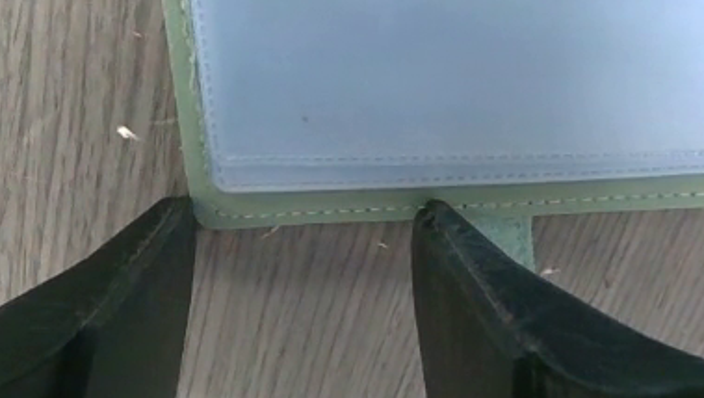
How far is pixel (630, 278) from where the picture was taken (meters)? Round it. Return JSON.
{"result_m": 0.17}
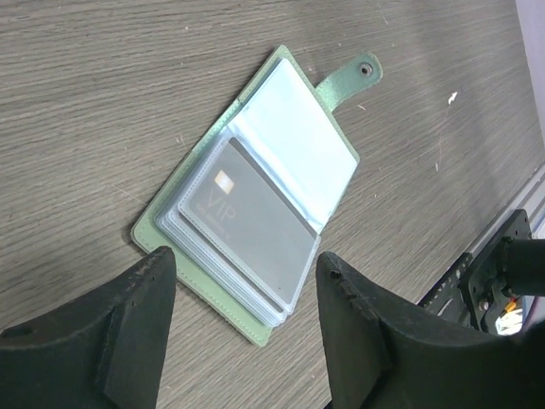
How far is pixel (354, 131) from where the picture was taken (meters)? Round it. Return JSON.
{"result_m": 0.32}
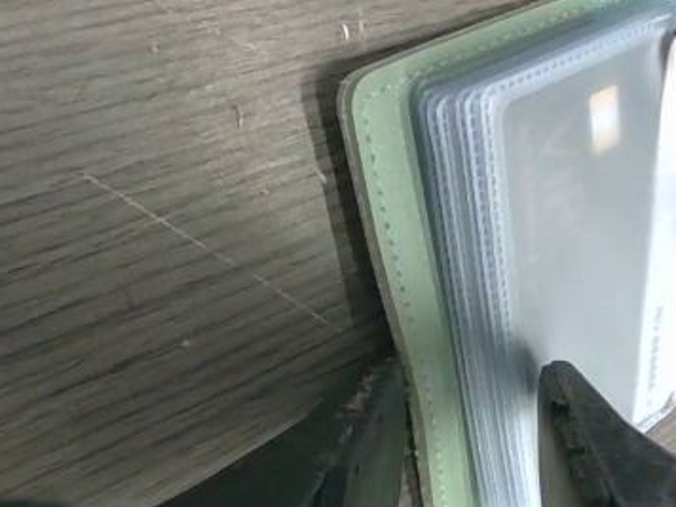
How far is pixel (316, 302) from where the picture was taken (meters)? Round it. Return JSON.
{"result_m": 0.14}
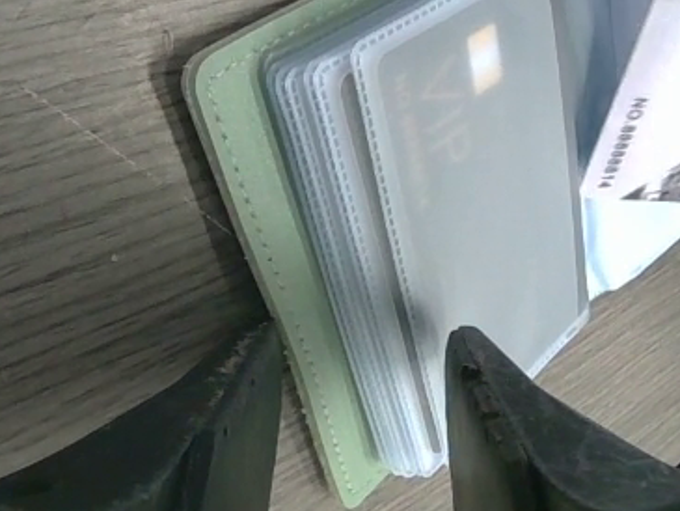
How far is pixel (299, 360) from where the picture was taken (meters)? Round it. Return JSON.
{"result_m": 0.15}
